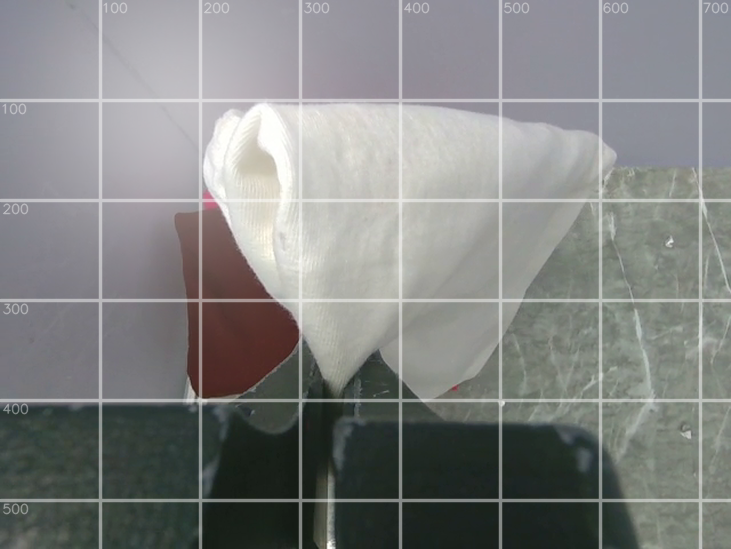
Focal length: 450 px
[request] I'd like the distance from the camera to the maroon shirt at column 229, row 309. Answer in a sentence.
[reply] It's 44.6 centimetres away.
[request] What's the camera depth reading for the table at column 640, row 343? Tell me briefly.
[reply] Somewhere near 46.0 centimetres.
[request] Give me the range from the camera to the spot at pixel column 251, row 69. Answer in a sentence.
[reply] It's about 42.6 centimetres away.
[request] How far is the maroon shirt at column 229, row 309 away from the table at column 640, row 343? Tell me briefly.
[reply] Approximately 42.3 centimetres.
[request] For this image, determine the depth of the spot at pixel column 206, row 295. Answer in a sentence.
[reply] It's roughly 45.1 centimetres from the lens.
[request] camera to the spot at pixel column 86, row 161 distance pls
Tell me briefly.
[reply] Around 39.0 centimetres.
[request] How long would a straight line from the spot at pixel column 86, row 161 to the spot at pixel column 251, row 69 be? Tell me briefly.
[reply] approx 17.2 centimetres
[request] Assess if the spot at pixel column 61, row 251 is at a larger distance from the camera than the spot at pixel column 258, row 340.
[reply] No.
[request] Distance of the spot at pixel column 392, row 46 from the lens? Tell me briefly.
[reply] Roughly 38.2 centimetres from the viewpoint.
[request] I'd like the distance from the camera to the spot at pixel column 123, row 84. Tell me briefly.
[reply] Looks like 43.2 centimetres.
